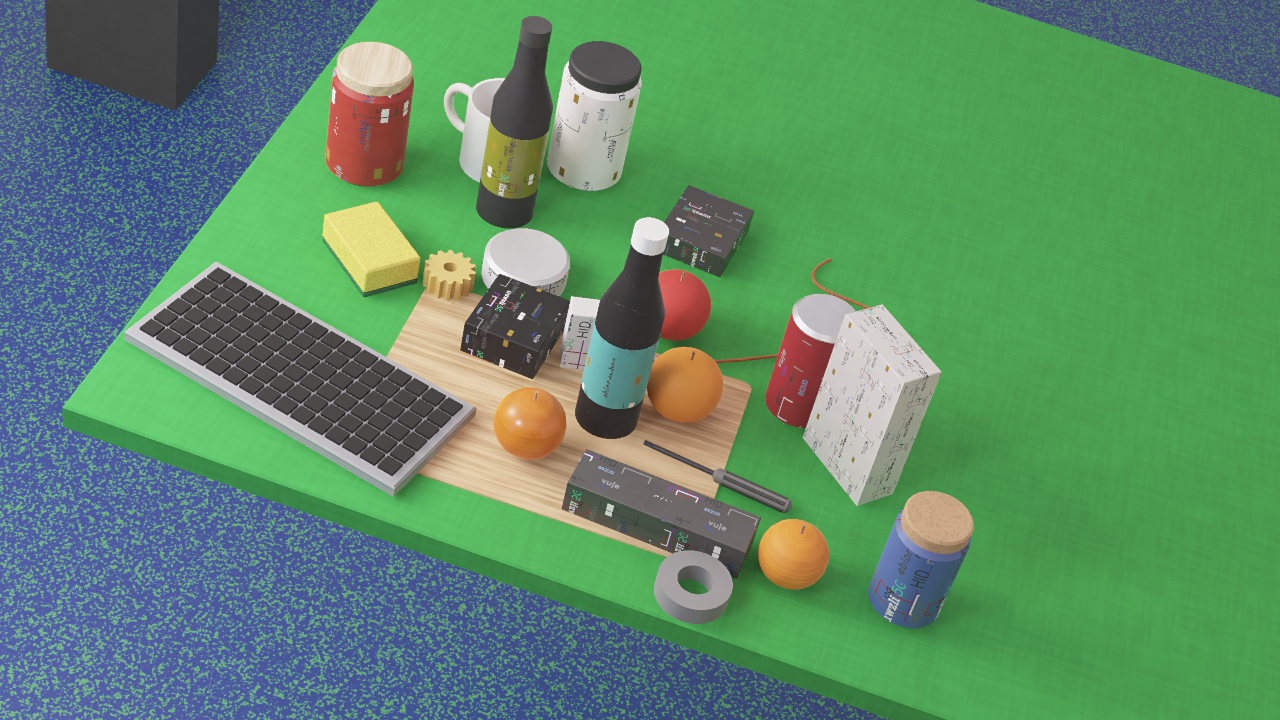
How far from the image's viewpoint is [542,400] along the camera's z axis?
5.724 ft

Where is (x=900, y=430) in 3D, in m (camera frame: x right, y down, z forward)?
(0.234, 0.063, 1.752)

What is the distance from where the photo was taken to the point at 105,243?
3.043 meters

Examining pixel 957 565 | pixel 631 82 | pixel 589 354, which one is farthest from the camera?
pixel 631 82

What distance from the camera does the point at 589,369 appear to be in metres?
1.772

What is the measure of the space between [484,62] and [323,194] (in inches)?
12.20

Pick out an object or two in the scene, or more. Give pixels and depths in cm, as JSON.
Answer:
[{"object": "sponge", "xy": [370, 249], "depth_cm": 189.0}, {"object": "bottle", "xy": [625, 339], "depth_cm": 172.4}]

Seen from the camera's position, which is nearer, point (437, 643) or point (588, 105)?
point (588, 105)

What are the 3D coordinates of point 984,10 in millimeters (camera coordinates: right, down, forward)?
(438, -444, 2483)

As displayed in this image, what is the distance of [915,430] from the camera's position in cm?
176.6

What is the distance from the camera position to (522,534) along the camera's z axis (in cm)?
170.9

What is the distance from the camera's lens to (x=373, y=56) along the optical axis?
6.408ft

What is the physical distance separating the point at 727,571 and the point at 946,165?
2.361 feet

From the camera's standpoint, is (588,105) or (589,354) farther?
(588,105)

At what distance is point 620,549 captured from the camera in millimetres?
1718

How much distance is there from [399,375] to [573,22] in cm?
66.2

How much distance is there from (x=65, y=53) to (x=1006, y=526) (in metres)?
2.080

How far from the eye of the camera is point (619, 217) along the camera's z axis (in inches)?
80.70
